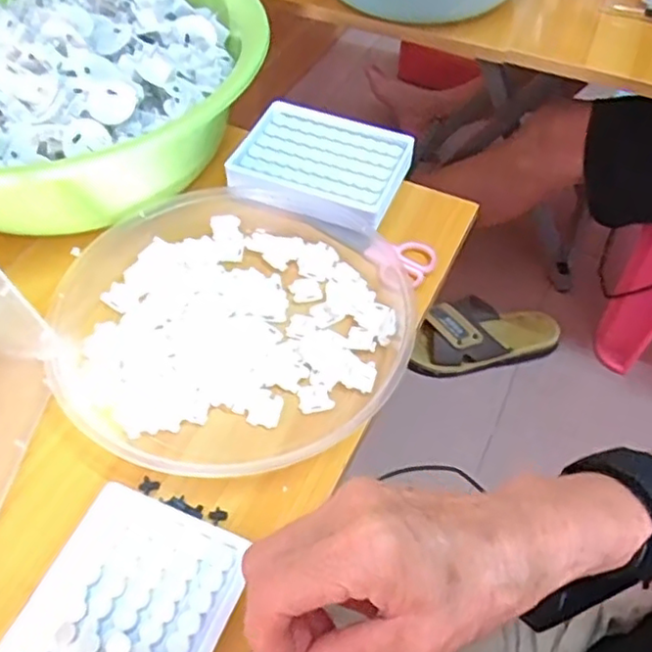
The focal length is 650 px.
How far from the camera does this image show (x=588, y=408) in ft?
3.38

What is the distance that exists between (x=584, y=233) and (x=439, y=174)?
0.26 metres

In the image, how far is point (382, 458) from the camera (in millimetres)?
1041

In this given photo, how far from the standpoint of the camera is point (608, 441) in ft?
3.39

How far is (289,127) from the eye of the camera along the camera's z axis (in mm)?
555

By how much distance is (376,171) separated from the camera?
20.72 inches

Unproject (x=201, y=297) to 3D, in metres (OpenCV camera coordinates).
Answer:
(-0.090, -0.021, 0.471)

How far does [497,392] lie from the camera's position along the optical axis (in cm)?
105.1

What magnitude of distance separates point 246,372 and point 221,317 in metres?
0.05

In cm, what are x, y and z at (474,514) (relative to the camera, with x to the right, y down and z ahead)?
(5.8, 7.4, 25.5)

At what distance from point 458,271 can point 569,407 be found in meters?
0.28

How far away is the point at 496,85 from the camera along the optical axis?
2.996 ft

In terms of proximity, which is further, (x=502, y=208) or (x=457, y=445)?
(x=457, y=445)

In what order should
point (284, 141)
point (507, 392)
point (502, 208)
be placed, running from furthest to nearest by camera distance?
point (507, 392), point (502, 208), point (284, 141)

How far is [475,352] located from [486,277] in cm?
16.4

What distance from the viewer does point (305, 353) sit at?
0.45 m

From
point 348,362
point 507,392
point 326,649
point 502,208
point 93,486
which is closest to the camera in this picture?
point 326,649

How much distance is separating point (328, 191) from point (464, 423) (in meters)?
0.65

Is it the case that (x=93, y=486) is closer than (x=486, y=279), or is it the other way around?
(x=93, y=486)

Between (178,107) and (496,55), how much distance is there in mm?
379

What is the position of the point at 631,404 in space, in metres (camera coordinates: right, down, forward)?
(0.476, 0.123, 1.018)

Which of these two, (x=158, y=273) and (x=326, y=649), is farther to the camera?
(x=158, y=273)

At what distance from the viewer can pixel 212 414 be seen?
0.42 metres
